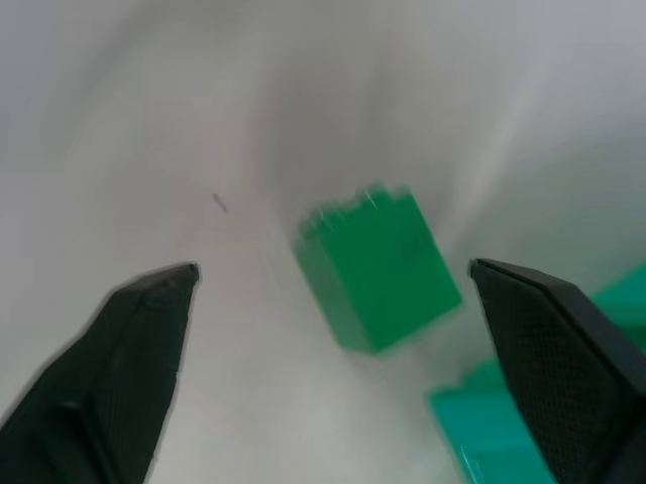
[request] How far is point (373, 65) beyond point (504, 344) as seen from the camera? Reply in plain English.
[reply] From the camera, point (373, 65) is more distant than point (504, 344) by 7.7 cm.
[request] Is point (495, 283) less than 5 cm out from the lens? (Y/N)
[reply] N
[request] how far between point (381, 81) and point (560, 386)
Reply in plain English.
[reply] Between point (381, 81) and point (560, 386), the distance is 13.2 cm.
